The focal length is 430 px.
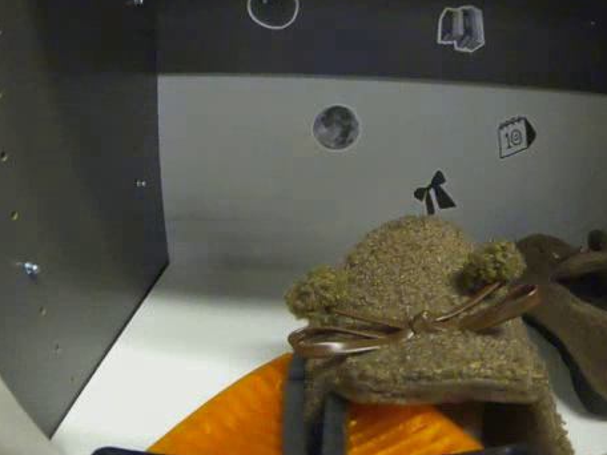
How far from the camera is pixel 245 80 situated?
13.15 inches

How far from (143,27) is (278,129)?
5.98 inches

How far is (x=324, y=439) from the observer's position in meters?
0.092

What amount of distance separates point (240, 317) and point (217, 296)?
1.56 inches

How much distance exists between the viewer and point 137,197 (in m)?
0.329

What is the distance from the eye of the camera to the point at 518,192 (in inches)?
14.51

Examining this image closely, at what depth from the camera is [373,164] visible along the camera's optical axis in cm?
36.3

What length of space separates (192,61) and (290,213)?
0.177 m

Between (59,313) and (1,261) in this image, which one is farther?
(59,313)

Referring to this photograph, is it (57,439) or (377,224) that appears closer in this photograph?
(57,439)

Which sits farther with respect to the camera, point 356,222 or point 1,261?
point 356,222

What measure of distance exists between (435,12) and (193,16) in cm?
20.7

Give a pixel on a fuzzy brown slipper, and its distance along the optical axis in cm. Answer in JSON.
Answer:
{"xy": [413, 306], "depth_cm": 14.1}

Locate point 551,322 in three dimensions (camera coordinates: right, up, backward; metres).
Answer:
(0.172, -0.084, -0.259)

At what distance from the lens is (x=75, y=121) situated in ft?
0.715

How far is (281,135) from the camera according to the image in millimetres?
354

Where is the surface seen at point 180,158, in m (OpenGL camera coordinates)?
(-0.112, 0.068, -0.370)

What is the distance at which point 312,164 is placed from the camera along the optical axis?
36.5 centimetres
